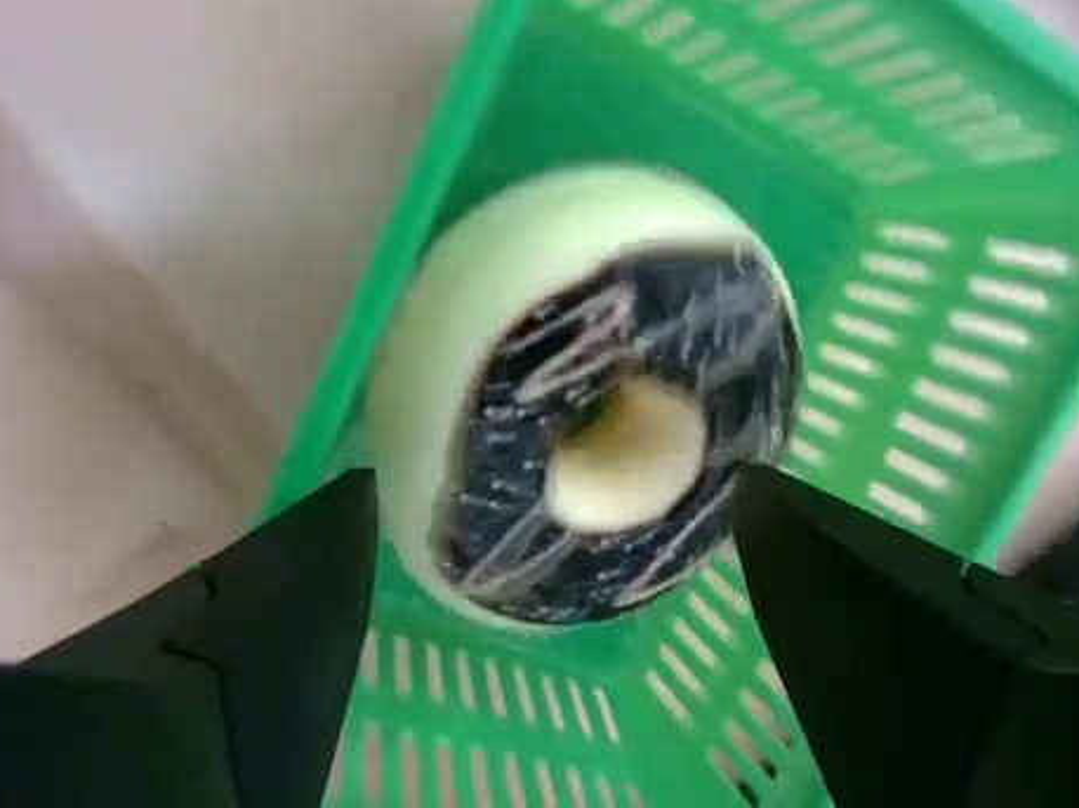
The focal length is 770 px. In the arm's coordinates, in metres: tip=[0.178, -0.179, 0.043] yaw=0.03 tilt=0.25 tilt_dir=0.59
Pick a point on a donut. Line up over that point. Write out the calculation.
Donut: pixel (519, 493)
Where the gripper would land: (557, 484)
Gap right in the picture ≈ -0.006 m
Gap up in the picture ≈ -0.001 m
Picture right, in the arm's axes = (cos(yaw), sin(yaw)) = (cos(0.03), sin(0.03)) = (1.000, 0.030)
Picture up, in the arm's axes = (-sin(yaw), cos(yaw)) = (-0.030, 1.000)
Move = gap right × picture right + gap up × picture up = -0.006 × (1.000, 0.030) + (-0.001) × (-0.030, 1.000) = (-0.006, -0.001) m
New position = tip + move = (0.178, -0.179) + (-0.006, -0.001) = (0.172, -0.180) m
Length of the move = √((-0.006)² + (-0.001)²) = 0.006 m
Lined up before the move (within 0.02 m)? 0.006 < 0.02, so yes
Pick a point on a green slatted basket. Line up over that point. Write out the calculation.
Green slatted basket: pixel (964, 191)
Where the gripper would land: (557, 484)
Gap right in the picture ≈ 0.081 m
Gap up in the picture ≈ 0.045 m
Picture right, in the arm's axes = (cos(yaw), sin(yaw)) = (cos(0.03), sin(0.03)) = (1.000, 0.030)
Picture up, in the arm's axes = (-sin(yaw), cos(yaw)) = (-0.030, 1.000)
Move = gap right × picture right + gap up × picture up = 0.081 × (1.000, 0.030) + 0.045 × (-0.030, 1.000) = (0.080, 0.047) m
New position = tip + move = (0.178, -0.179) + (0.080, 0.047) = (0.258, -0.132) m
Length of the move = √(0.080² + 0.047²) = 0.093 m
Lined up before the move (within 0.02 m)? 0.093 ≥ 0.02, so no
